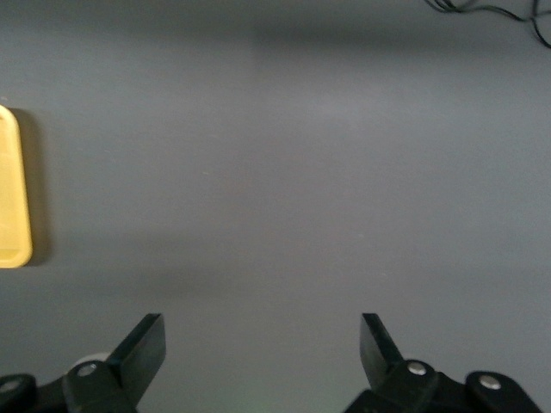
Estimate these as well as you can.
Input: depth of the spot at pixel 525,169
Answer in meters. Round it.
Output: approx. 0.59 m
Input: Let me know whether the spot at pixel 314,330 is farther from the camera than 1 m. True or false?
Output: false
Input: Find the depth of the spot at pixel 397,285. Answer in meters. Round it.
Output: approx. 0.62 m
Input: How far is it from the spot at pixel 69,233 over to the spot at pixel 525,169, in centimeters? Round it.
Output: approx. 81 cm
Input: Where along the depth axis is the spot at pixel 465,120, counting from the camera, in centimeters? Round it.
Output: approx. 57 cm
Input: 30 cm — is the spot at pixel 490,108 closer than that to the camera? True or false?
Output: false
